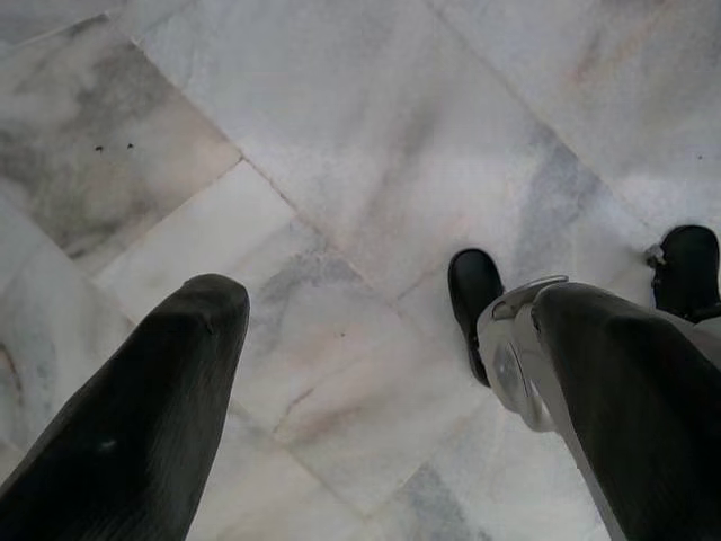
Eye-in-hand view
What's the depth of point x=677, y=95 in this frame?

Roughly 23.2 inches from the viewpoint.

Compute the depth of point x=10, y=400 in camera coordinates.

I'd say 28.8 inches.

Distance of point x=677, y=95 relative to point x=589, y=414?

Close to 26.5 inches.

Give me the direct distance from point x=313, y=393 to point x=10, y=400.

It comes to 19.7 inches.

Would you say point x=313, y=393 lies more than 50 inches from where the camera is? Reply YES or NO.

NO

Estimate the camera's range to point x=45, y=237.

27.3 inches or so.

